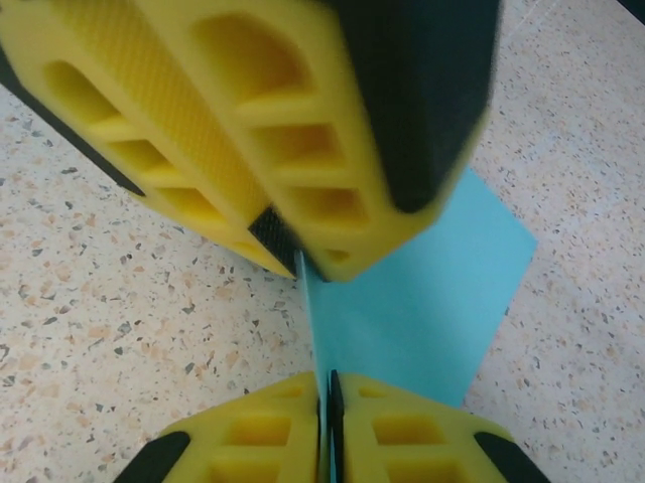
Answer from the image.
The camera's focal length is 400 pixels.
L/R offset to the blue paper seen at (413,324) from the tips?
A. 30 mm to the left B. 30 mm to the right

B. 30 mm to the right

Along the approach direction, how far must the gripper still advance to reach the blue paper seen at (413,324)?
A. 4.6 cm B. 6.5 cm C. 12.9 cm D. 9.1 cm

A. 4.6 cm

